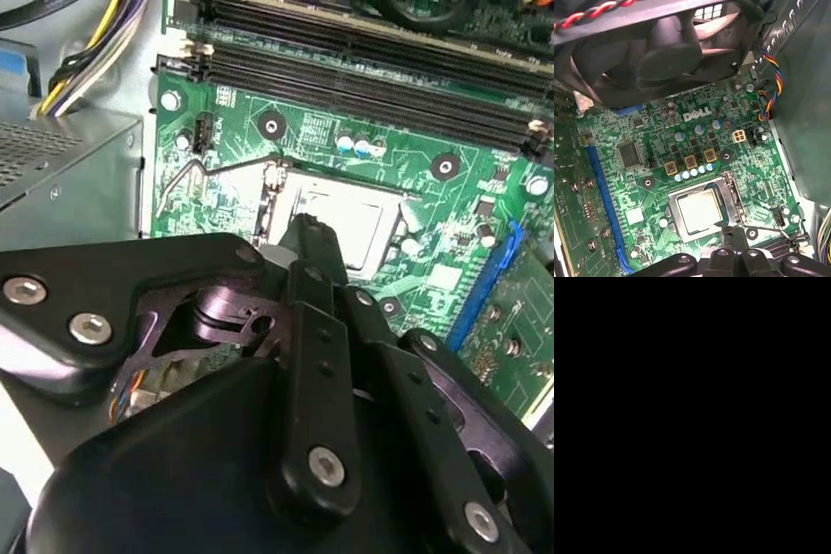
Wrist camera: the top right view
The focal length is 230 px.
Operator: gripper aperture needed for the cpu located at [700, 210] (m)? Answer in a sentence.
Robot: The real-world width of the cpu located at [700, 210] is close to 0.033 m.
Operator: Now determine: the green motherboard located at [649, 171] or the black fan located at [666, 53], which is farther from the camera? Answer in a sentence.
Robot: Measured from the camera, the farther of the green motherboard located at [649, 171] and the black fan located at [666, 53] is the green motherboard.
